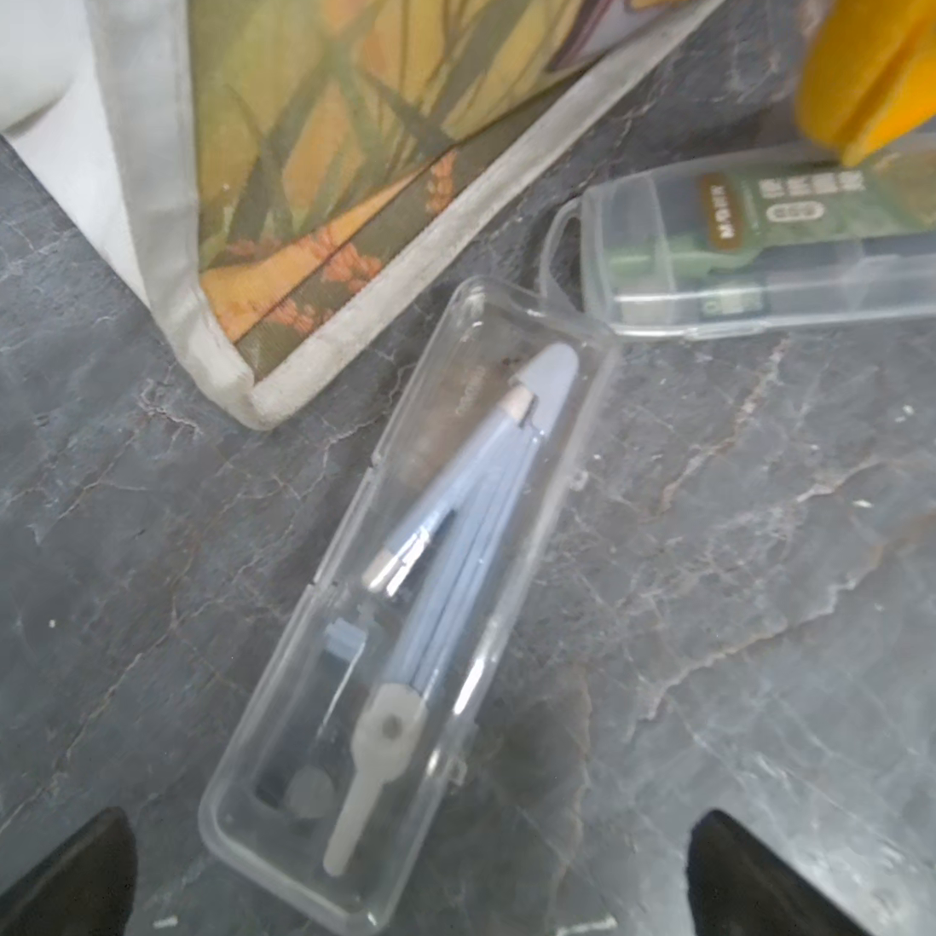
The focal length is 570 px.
> If the two vertical halves of the frame changed places, would the yellow handle be found to the right of the centre line?
no
> If you read the photo like a line of Hebrew text, does the yellow handle come after or before the middle?
before
